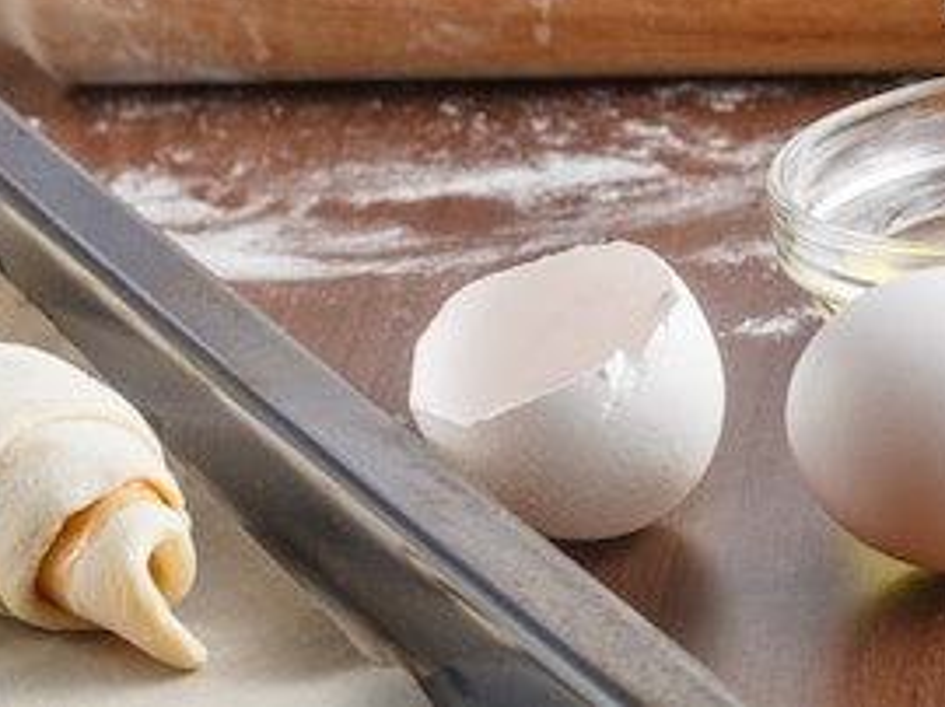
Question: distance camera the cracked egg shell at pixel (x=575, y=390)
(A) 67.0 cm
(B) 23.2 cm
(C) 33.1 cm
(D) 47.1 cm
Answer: A

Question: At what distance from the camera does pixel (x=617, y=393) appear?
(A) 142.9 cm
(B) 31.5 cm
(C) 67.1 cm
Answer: C

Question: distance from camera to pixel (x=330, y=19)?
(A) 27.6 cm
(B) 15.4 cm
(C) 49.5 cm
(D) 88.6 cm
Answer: D

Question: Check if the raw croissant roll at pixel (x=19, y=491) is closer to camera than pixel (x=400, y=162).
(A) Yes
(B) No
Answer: A

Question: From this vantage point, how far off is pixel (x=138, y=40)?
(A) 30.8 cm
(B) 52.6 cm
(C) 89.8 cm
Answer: C

